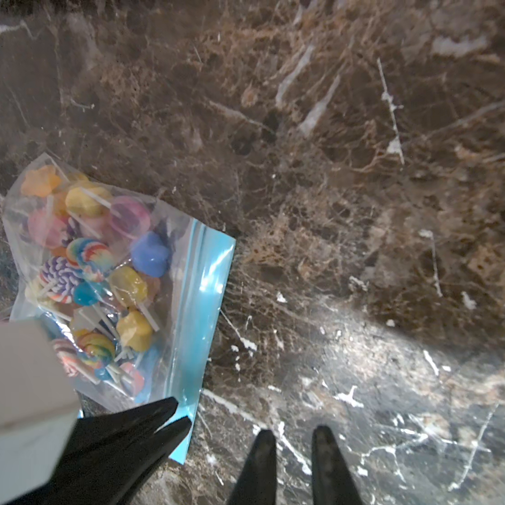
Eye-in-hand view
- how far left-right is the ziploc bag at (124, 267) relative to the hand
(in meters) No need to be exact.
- Left 0.10 m
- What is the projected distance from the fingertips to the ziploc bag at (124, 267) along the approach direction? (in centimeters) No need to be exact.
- Approx. 9 cm
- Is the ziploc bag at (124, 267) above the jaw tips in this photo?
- Yes
